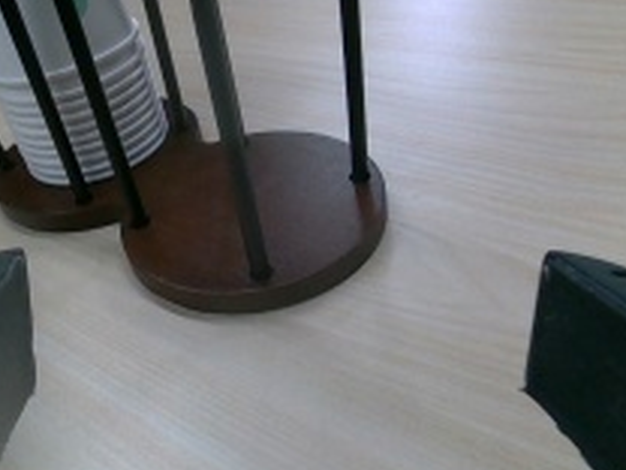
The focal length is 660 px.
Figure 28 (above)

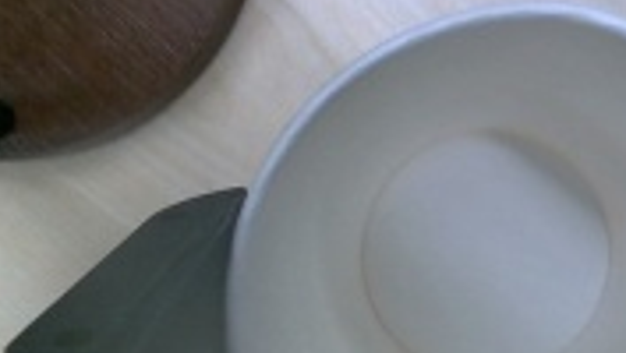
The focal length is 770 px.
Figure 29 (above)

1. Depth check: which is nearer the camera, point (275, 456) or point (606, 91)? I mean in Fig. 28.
Point (275, 456)
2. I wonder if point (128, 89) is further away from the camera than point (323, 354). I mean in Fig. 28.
Yes
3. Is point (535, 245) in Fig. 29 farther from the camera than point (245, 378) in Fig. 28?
No
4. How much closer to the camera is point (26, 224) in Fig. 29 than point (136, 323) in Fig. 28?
0.047m
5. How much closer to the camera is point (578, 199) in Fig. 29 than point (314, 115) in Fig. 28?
0.190m
